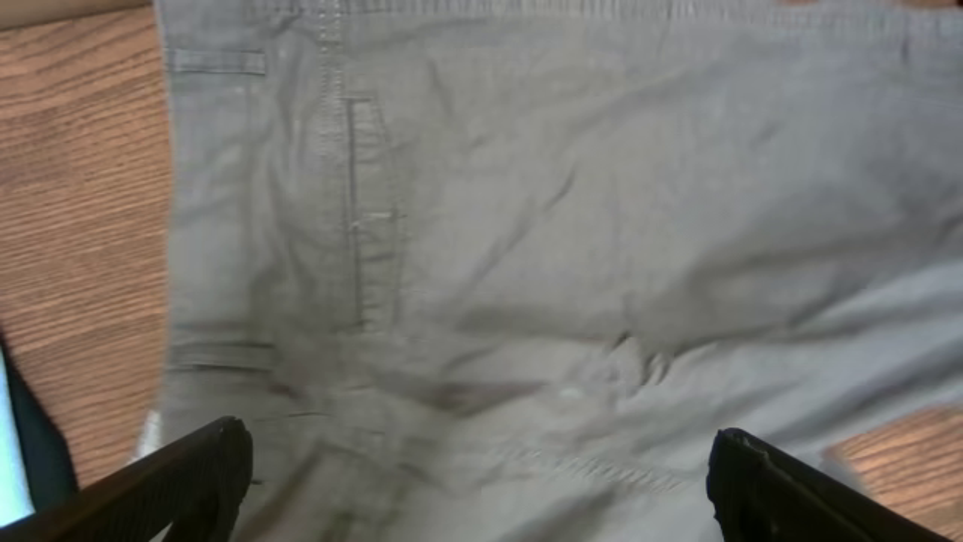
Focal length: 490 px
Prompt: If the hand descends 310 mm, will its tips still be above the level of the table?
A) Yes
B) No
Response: B

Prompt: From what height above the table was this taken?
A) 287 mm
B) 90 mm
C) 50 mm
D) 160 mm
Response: A

